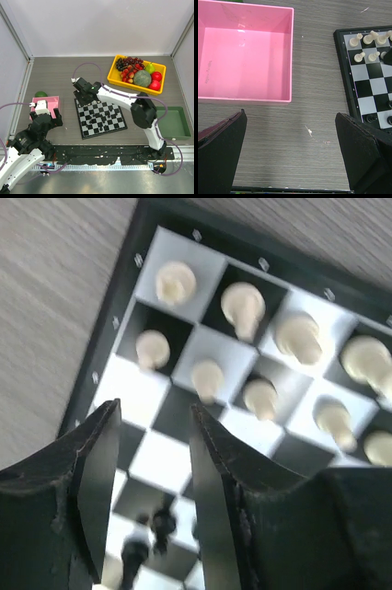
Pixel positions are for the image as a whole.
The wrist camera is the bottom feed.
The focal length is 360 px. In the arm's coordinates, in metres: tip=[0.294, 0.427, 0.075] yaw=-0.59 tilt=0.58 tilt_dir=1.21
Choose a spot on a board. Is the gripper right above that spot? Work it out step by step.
Board: pixel (105, 345)
Going straight down, the gripper lands at: (164, 384)
Error right in the picture ≈ -0.029 m
Error up in the picture ≈ 0.019 m
Picture right, in the arm's axes = (cos(yaw), sin(yaw)) = (cos(-0.59), sin(-0.59)) = (0.831, -0.556)
Picture up, in the arm's axes = (-sin(yaw), cos(yaw)) = (0.556, 0.831)
Move = error right × picture right + error up × picture up = -0.029 × (0.831, -0.556) + 0.019 × (0.556, 0.831) = (-0.014, 0.032) m
Target = tip + move = (0.294, 0.427) + (-0.014, 0.032) = (0.280, 0.459) m
Distance to move = √((-0.014)² + 0.032²) = 0.035 m
Lined up (within 0.02 m)? 0.035 ≥ 0.02, so no
